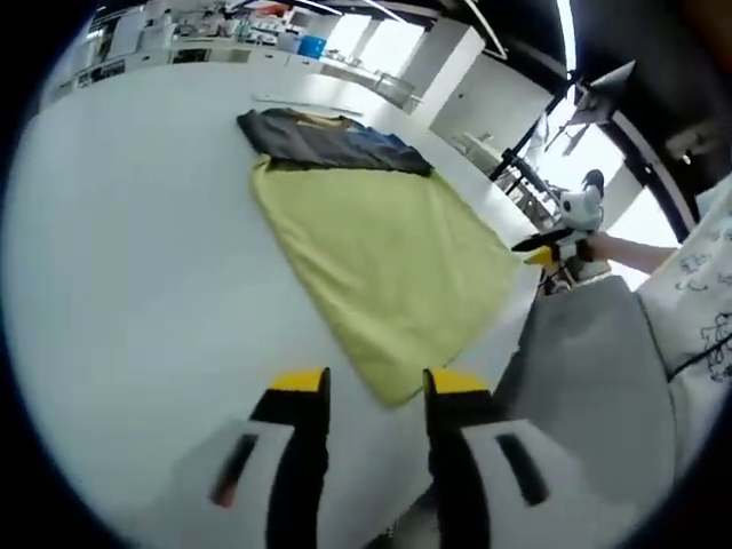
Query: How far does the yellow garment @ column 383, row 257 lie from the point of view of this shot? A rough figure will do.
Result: Maybe 9 in.
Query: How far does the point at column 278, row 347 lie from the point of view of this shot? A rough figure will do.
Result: Maybe 5 in.
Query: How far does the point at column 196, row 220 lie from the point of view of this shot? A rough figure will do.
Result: Maybe 6 in.
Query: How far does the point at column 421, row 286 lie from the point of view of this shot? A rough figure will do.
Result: Maybe 9 in.
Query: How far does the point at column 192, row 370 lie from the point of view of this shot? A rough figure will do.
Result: Maybe 4 in.
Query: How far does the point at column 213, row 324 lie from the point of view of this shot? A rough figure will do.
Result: Maybe 5 in.
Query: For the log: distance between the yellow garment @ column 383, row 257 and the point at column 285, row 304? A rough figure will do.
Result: Best guess: 4 in.
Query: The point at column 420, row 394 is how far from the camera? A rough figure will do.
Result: 6 in.
